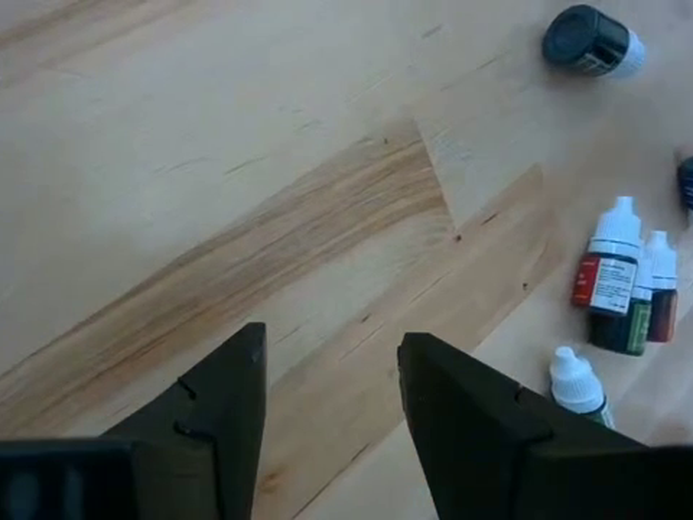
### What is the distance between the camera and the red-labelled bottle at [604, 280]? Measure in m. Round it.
About 0.18m

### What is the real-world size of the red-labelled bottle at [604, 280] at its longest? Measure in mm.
About 48mm

